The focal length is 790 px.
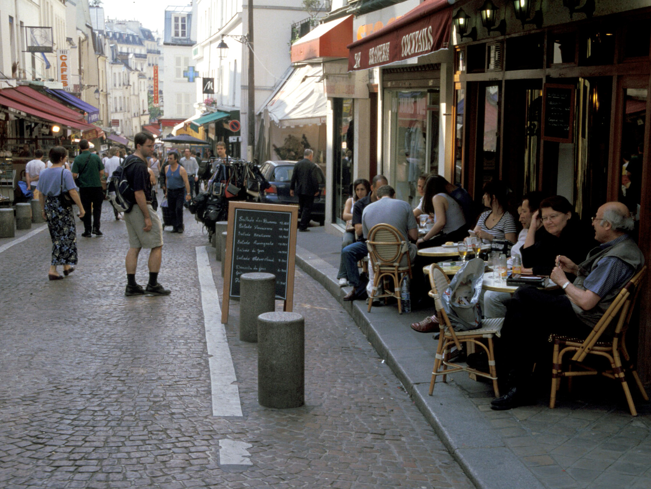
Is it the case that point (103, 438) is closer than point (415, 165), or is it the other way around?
point (103, 438)

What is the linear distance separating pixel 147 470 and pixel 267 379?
1.32 metres

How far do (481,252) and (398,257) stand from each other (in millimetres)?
949

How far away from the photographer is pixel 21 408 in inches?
212

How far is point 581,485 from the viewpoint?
160 inches

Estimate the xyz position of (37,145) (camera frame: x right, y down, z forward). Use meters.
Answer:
(-9.93, -3.41, 27.28)

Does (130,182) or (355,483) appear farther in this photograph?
(130,182)

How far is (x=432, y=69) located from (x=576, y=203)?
4.62m

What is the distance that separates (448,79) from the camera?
35.9 ft

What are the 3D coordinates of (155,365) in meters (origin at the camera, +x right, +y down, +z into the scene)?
(-1.41, 1.00, 6.53)

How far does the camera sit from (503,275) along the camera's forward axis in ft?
20.0

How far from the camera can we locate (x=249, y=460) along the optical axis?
459cm

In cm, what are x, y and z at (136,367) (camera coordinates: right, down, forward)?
(-154, 101, 645)

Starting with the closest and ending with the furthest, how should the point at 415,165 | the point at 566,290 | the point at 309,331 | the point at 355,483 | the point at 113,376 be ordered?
1. the point at 355,483
2. the point at 566,290
3. the point at 113,376
4. the point at 309,331
5. the point at 415,165

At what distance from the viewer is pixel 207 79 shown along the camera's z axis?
42635mm

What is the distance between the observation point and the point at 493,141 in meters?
9.78

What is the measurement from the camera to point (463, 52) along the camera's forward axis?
33.6 feet

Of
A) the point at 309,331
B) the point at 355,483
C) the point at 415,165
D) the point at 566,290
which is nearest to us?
the point at 355,483

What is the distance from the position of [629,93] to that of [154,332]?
15.8ft

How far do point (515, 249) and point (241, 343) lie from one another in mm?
2649

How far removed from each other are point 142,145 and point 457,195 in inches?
148

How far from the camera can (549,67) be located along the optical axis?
26.0 ft
